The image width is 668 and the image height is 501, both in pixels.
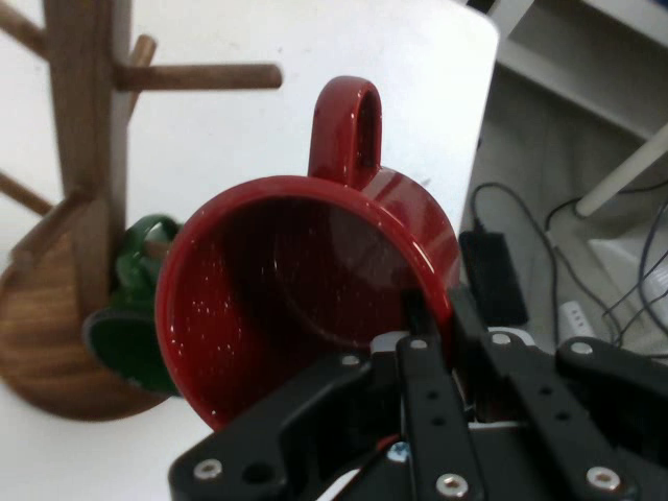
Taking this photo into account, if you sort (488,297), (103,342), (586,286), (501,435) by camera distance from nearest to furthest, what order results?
1. (501,435)
2. (103,342)
3. (488,297)
4. (586,286)

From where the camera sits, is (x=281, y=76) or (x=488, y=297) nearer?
(x=281, y=76)

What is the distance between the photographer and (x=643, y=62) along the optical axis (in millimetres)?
1586

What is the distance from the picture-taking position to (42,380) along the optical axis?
1.333 ft

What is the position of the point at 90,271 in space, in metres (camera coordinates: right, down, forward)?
(-0.131, 0.012, 0.342)

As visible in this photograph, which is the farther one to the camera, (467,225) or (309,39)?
(467,225)

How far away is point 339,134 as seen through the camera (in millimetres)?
189

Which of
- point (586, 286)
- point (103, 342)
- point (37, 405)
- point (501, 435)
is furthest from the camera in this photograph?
point (586, 286)

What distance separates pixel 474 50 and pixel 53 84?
593mm

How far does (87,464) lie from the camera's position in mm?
405

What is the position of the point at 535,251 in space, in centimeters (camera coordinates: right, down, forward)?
(44.2, 0.3, 139.3)

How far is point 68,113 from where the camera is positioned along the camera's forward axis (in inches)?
9.84

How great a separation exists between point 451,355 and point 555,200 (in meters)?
1.41

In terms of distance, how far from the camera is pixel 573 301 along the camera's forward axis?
1361 millimetres

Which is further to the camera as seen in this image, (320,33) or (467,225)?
(467,225)

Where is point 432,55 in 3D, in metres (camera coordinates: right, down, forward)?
(0.110, -0.217, 0.710)

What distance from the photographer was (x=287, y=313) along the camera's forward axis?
0.25m

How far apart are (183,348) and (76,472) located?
251 mm

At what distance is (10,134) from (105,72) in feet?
1.02

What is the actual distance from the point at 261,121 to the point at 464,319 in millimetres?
450

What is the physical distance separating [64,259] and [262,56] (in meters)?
0.29

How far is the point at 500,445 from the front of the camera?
4.44 inches

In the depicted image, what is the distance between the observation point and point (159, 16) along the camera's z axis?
0.60 meters
